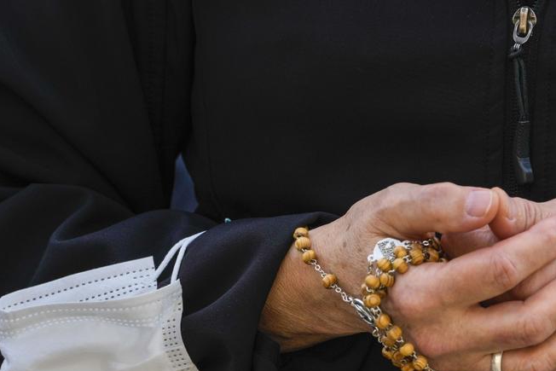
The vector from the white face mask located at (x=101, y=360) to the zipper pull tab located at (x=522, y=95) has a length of 9.4 inches.
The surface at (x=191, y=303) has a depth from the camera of 29.7 inches.
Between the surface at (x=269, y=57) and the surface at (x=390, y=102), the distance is 2.6 inches.
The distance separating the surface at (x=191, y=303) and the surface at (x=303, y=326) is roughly 2.2 inches.
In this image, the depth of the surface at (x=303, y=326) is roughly 30.0 inches.
